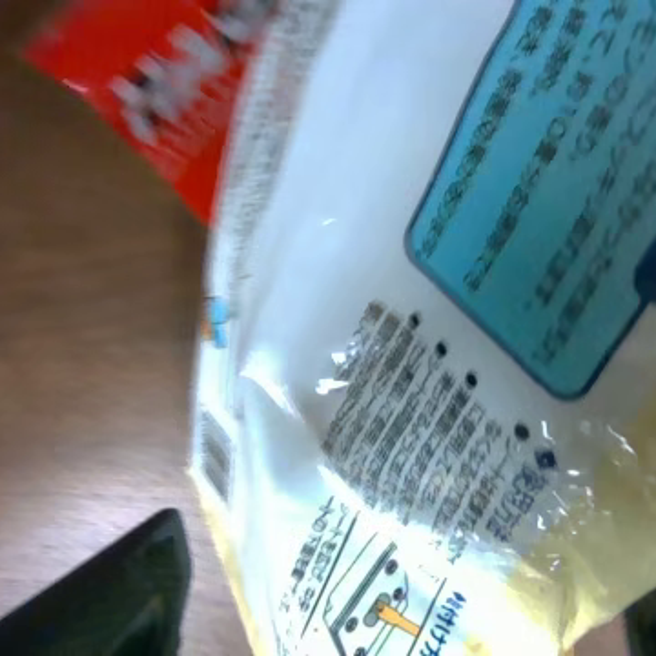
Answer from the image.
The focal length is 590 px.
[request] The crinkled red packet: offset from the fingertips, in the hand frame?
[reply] Looks like 65 mm to the left, 69 mm up and 97 mm forward.
